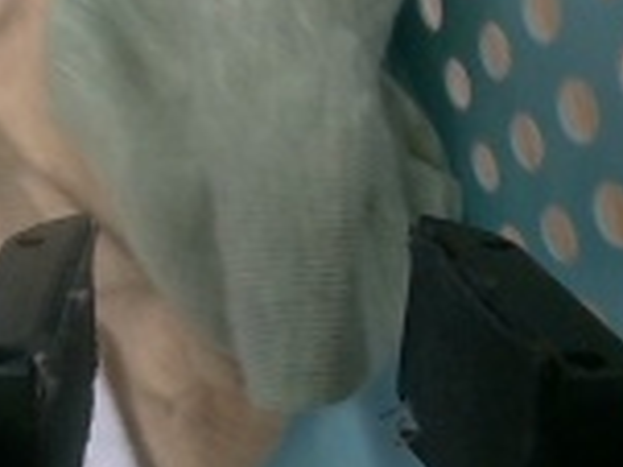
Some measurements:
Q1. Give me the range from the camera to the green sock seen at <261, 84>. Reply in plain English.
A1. The range from the camera to the green sock seen at <261, 84> is 11.3 cm.

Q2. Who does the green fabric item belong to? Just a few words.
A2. Can't tell from the photo.

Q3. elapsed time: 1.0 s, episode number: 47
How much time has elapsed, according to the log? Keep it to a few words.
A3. 1.0 s

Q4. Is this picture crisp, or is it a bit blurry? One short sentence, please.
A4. The picture is quite blurry, with soft edges and little fine detail.

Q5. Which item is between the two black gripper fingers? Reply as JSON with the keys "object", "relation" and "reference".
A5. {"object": "green fabric item", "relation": "between", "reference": "two black gripper fingers"}

